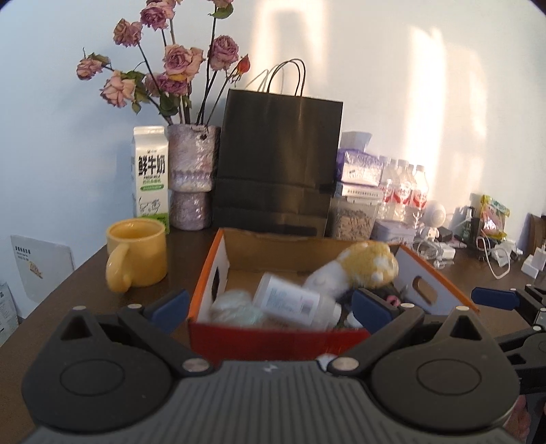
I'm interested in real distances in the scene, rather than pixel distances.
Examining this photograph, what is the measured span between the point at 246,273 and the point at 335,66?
56.3 cm

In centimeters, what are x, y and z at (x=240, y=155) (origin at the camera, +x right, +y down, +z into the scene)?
(-6.6, -15.4, 52.8)

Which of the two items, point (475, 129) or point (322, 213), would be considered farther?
point (475, 129)

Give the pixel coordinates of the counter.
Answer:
(51, 307)

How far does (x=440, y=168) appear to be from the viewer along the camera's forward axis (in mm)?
656

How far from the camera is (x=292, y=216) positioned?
0.569 m

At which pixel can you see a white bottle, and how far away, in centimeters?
[293, 301], 25.2 centimeters

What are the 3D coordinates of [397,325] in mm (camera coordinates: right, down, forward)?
(45, 34, 77)

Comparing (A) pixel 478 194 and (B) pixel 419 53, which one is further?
(A) pixel 478 194

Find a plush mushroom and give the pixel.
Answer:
[362,270]

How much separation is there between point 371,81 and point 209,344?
707mm

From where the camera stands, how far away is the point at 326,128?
0.507 meters

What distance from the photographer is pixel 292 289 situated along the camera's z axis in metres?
0.257

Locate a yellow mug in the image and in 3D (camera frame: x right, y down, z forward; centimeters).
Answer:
(137,256), at (-18.5, 4.0, 31.5)

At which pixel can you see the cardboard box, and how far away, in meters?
(273, 336), 0.194 meters

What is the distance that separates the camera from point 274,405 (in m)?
0.045

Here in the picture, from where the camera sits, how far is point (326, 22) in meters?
0.515

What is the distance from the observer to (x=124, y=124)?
1.923 ft

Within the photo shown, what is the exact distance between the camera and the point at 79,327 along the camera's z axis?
6.9cm

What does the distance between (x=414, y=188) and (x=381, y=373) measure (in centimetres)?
71.7

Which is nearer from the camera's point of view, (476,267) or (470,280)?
(470,280)

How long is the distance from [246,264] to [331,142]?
31.2cm
